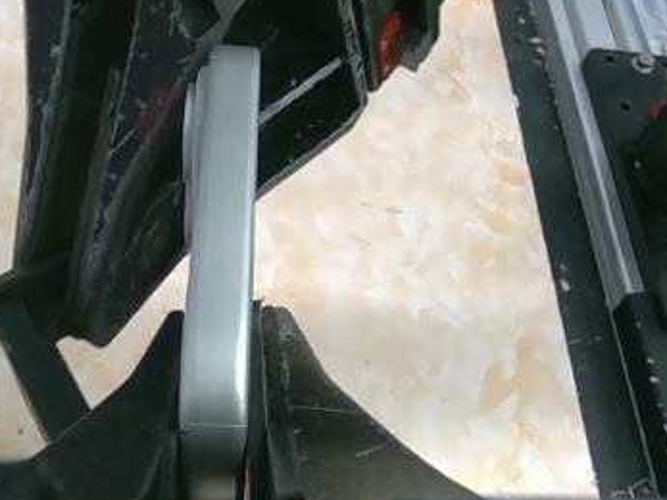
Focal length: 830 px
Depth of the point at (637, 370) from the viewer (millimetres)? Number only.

450

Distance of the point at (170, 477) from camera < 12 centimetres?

yes

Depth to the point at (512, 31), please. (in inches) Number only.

23

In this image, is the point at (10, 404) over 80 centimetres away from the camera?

no

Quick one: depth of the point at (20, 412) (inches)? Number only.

14

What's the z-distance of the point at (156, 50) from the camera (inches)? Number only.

5

